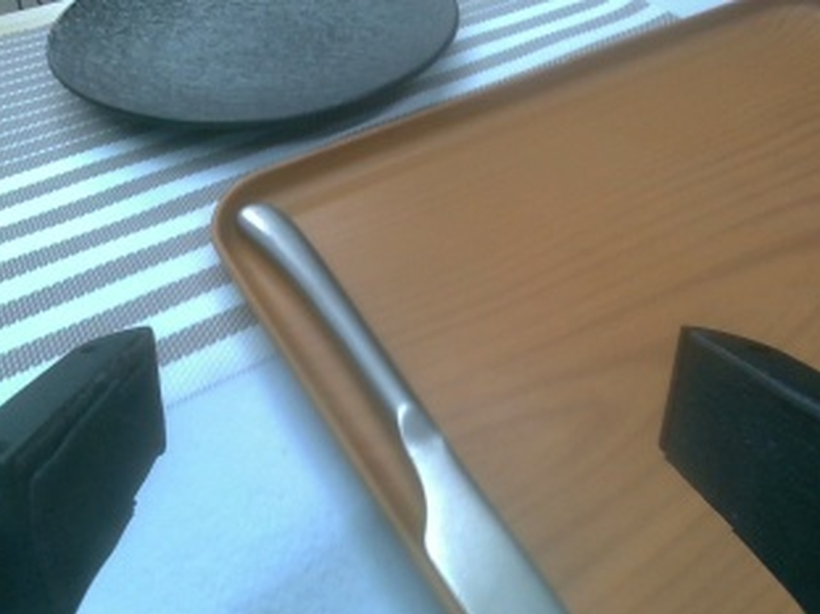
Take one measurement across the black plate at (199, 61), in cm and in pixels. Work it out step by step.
Physical size ≈ 17.8 cm
Opposite edges: (51, 63), (428, 63)
Size in the image = 428 - 51 = 377 px
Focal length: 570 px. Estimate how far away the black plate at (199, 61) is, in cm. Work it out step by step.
Depth = focal length × physical size / size in the image = 570 × 17.8 / 377 = 26.9 cm
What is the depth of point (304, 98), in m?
0.254
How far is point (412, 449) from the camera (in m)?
0.157
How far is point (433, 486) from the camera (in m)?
0.151
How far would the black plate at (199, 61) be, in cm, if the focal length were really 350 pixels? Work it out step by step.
Depth = focal length × physical size / size in the image = 350 × 17.8 / 377 = 16.5 cm
